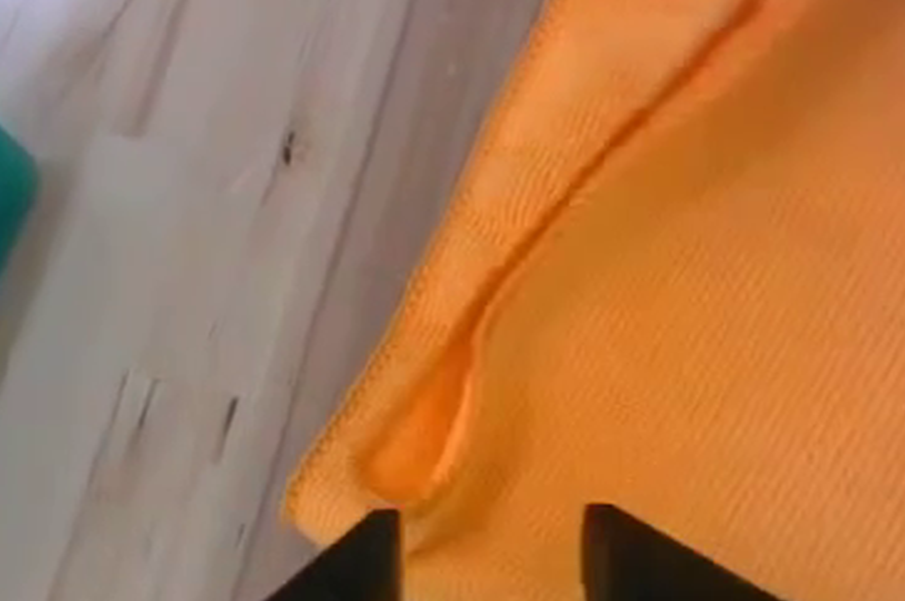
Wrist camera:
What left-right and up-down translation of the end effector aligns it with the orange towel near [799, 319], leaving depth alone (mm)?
right 66 millimeters, up 17 millimeters

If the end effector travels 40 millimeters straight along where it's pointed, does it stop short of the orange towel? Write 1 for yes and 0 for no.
1

